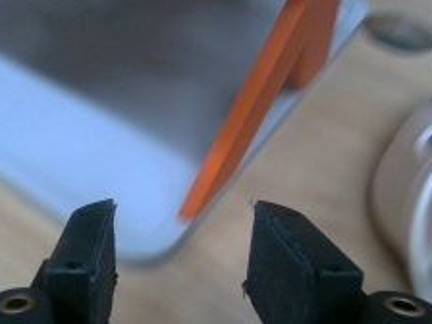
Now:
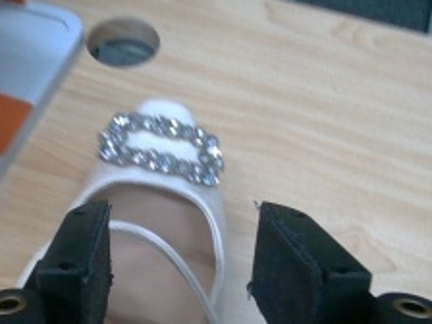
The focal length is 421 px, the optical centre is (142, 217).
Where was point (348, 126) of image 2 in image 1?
out of view
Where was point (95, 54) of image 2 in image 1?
[370, 38]
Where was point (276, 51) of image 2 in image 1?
out of view
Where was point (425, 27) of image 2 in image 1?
out of view
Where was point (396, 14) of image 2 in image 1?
out of view
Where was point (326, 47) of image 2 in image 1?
out of view
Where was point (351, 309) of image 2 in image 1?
on the gripper
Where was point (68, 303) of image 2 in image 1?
on the gripper
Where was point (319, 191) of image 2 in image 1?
out of view
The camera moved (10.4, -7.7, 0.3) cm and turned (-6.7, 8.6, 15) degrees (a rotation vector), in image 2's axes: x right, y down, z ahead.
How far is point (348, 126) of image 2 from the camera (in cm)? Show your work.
Same point in image 1: out of view, so can't triangulate
Depth by eye ≈ 25.5 cm
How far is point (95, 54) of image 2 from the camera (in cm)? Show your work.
Same point in image 1: (370, 38)
Lens distortion: small
With the camera's turn undone = (370, 38) rotated by (6.7, -8.6, -15) degrees = (247, -56)
Parallax in x = 247 - 95 = 152 px
Pixels from centre = 247 - 142 = 105 px
Depth = (focal length × move right - pixels from centre × move ahead) / parallax = (421 × 10.4 - 105 × 0.3) / 152 = (4378.4 - 31.5) / 152 = 4346.9 / 152 = 28.6 cm
